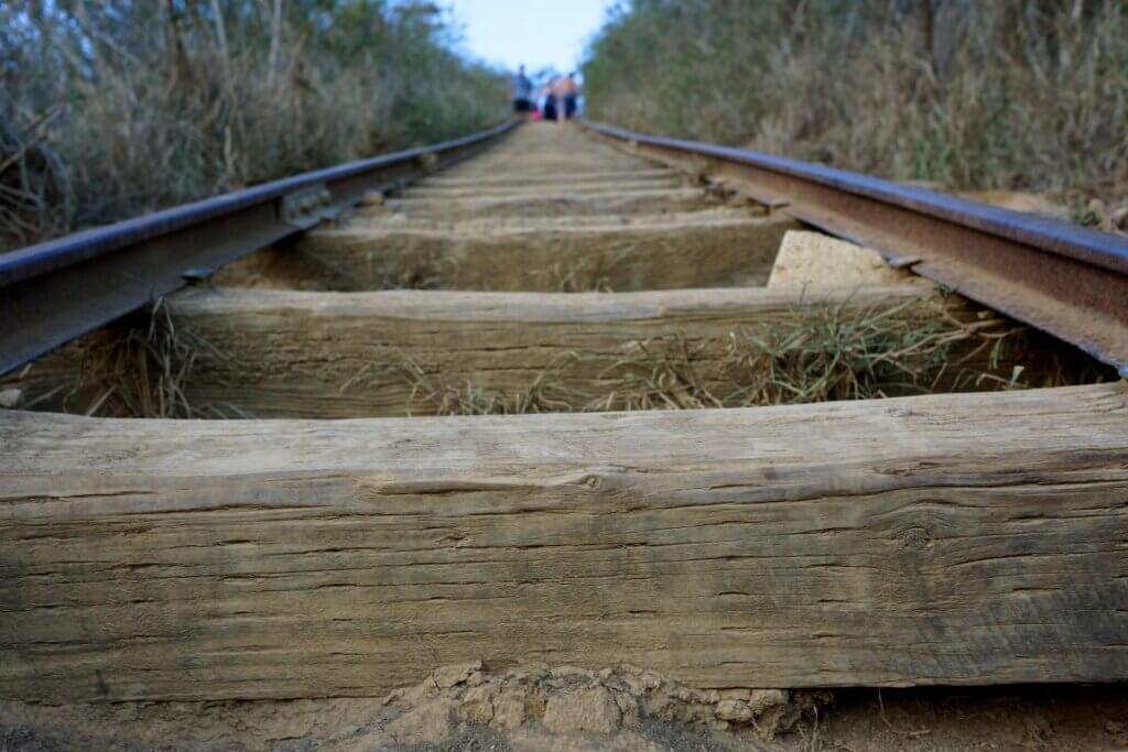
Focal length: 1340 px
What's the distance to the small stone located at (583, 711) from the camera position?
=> 1.006 m.
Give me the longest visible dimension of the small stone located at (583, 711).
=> 0.055 m.
